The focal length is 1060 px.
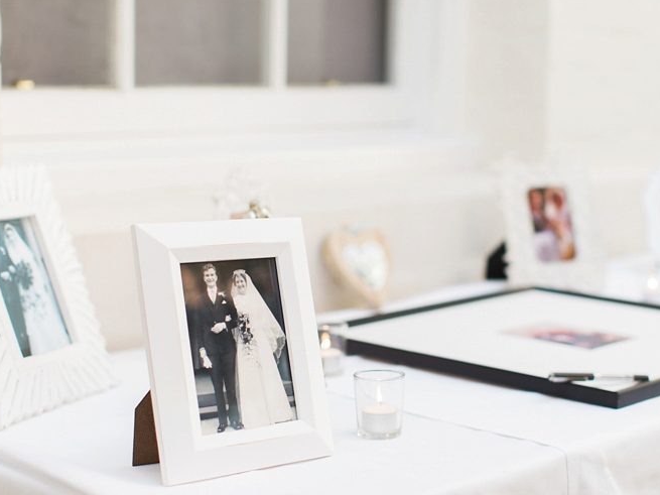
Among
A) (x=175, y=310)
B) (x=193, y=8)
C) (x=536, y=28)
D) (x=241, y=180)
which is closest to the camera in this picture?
(x=175, y=310)

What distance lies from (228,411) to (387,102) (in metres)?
1.39

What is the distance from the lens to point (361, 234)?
6.33ft

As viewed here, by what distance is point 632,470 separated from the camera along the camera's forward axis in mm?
1182

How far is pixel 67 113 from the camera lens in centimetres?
184

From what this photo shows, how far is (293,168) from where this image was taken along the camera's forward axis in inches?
79.6

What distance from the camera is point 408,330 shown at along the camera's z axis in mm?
1625

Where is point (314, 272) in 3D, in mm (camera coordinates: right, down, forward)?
(-27, 45, 1909)

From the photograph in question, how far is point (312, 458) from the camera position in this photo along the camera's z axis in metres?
1.09

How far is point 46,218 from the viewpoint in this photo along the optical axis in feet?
4.38

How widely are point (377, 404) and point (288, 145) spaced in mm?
1001

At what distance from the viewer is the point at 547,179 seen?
2087 mm

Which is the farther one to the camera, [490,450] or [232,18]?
[232,18]

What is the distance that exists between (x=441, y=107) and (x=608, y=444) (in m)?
1.31

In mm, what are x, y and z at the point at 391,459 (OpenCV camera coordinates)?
(64, 219, 1099)

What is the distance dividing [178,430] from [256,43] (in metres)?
1.24

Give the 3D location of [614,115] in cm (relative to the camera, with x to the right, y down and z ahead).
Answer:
(69, -32, 253)

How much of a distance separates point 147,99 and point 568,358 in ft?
3.03

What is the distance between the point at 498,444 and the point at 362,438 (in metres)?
0.15

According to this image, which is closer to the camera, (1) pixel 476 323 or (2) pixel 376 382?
(2) pixel 376 382

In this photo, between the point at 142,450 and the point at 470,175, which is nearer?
the point at 142,450

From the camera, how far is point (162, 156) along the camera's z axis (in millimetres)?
1912

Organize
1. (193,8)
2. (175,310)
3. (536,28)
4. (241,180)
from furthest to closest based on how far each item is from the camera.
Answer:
1. (536,28)
2. (193,8)
3. (241,180)
4. (175,310)
